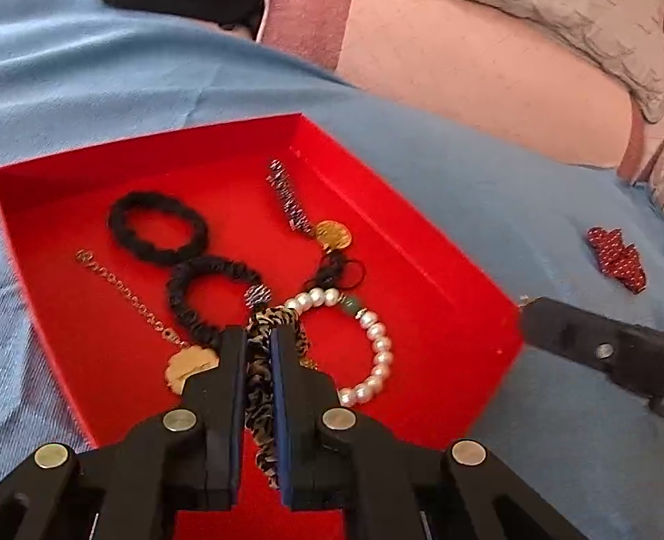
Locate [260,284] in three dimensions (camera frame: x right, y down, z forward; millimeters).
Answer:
(-38, 8, 218)

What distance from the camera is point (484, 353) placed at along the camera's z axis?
0.261m

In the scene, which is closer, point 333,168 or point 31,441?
point 31,441

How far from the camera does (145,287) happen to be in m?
0.195

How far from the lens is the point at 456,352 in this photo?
252mm

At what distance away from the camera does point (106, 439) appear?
0.459 feet

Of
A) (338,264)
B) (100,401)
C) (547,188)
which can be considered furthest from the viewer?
(547,188)

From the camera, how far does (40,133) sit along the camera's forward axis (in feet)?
0.740

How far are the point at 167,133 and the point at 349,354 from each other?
0.170 metres

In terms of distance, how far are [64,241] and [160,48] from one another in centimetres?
27.0

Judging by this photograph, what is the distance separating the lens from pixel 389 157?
0.394m

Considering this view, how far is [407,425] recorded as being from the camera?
0.204 meters

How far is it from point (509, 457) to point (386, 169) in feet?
0.872

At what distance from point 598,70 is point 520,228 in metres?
0.498

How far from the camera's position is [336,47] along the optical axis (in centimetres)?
49.7

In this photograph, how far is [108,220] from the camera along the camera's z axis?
201mm

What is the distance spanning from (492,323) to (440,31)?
0.440 metres

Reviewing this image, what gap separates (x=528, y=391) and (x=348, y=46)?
0.461 meters

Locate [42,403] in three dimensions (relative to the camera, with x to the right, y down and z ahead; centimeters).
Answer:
(-11.6, 5.9, 13.5)

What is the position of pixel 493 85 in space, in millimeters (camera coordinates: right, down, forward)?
(258, -270, 559)

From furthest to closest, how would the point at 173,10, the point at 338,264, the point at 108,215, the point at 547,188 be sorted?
the point at 547,188
the point at 173,10
the point at 338,264
the point at 108,215

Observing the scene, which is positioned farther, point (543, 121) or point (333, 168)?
point (543, 121)
